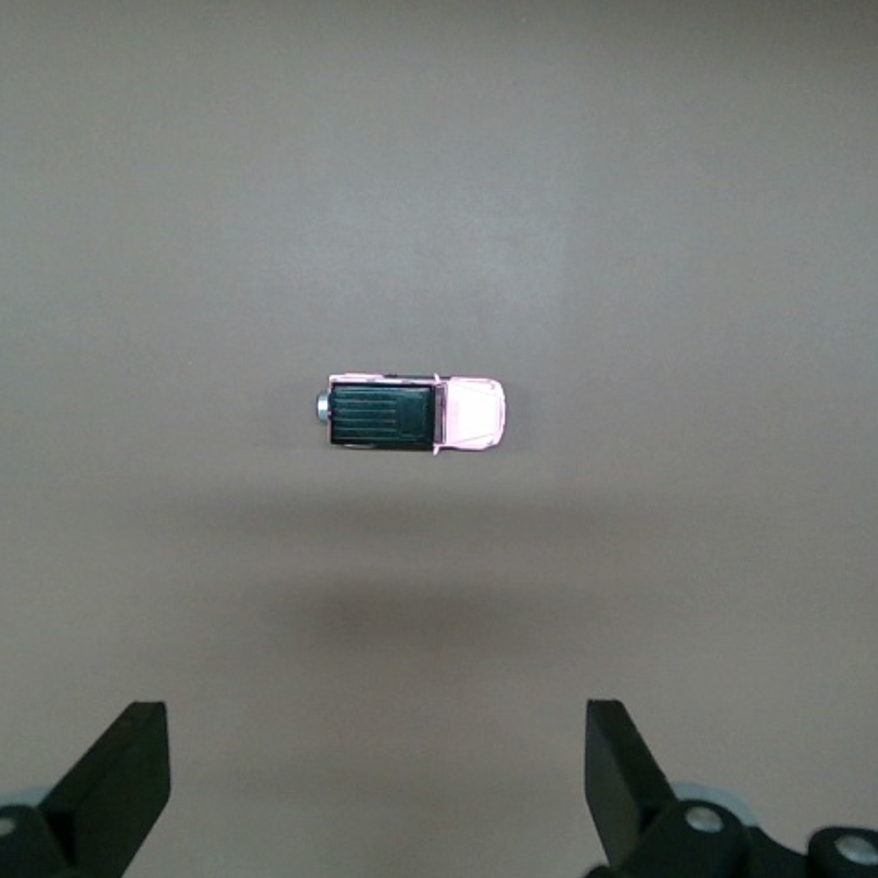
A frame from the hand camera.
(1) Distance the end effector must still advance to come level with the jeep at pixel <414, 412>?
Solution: The approach depth from the fingertips to the jeep at pixel <414, 412> is about 12.6 in.
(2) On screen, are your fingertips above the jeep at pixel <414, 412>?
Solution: No.
